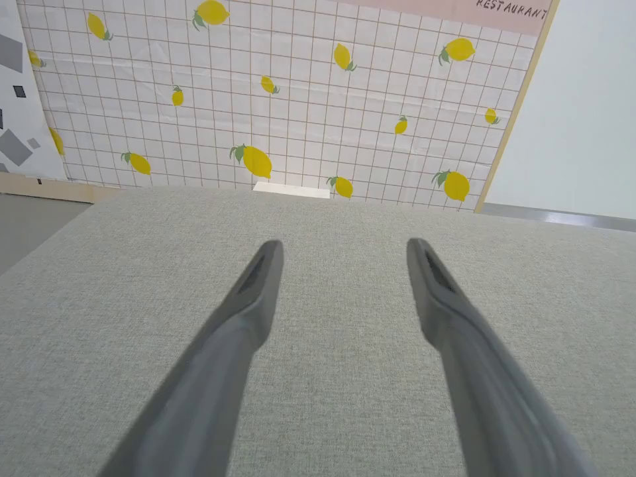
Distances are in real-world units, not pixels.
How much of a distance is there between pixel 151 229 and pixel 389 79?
27.41 inches

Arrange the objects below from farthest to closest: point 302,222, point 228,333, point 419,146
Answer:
point 419,146, point 302,222, point 228,333

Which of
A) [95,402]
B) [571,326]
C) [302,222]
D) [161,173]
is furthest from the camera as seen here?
[161,173]

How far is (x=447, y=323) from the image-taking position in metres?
0.077

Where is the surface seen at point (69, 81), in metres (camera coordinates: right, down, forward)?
(-0.654, -0.414, 0.834)

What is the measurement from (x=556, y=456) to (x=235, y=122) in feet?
3.075

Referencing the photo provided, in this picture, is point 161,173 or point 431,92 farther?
point 161,173

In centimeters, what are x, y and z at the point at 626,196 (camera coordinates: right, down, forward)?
(117.6, -15.9, 113.4)

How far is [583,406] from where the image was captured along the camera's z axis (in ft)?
0.678

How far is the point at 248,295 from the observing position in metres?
0.085

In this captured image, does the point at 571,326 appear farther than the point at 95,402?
Yes

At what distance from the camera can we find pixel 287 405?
20.0 cm

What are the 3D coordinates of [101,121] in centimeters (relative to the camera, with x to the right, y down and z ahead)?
(-60.1, -32.6, 89.4)

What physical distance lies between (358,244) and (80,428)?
0.261 metres

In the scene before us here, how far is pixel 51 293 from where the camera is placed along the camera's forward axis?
0.871 feet

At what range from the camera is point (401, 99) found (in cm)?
82.2

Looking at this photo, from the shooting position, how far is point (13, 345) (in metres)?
0.221

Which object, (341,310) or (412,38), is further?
(412,38)

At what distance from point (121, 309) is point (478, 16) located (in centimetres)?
91.3

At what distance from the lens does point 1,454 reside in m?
0.167

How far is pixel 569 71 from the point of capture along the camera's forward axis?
0.919 metres

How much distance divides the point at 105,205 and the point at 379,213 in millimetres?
347

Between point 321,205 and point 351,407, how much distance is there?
10.58 inches
